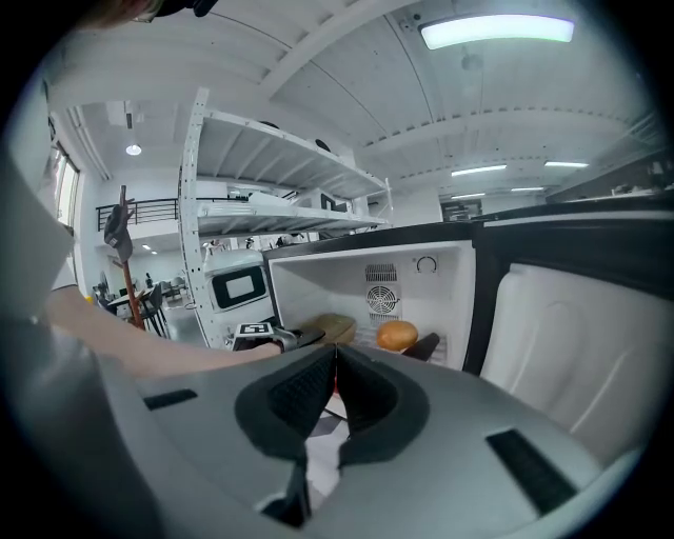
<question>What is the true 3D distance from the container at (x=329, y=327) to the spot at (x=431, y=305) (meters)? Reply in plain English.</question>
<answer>~0.260 m</answer>
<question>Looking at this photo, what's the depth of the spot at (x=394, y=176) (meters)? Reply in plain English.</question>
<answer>Estimated at 3.627 m.</answer>
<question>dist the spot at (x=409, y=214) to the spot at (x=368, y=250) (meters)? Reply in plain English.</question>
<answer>5.053 m or so.</answer>
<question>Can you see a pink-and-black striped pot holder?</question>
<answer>No</answer>
